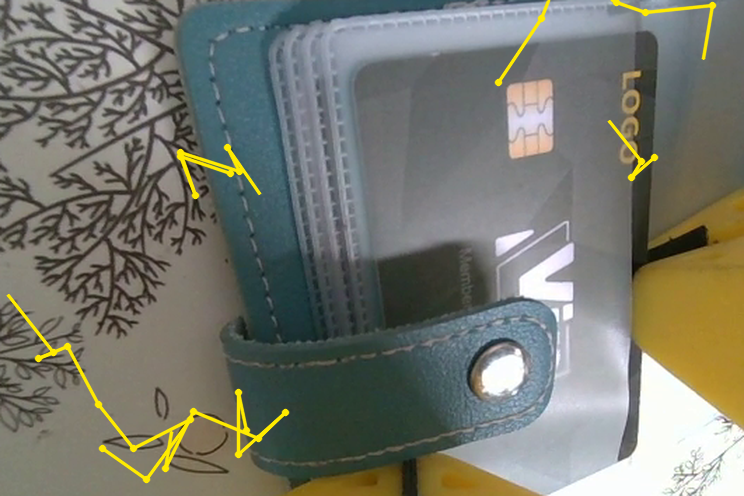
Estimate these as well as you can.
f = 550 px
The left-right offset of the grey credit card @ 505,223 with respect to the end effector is 15 mm to the right.
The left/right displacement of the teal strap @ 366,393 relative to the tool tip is 6 mm to the left.
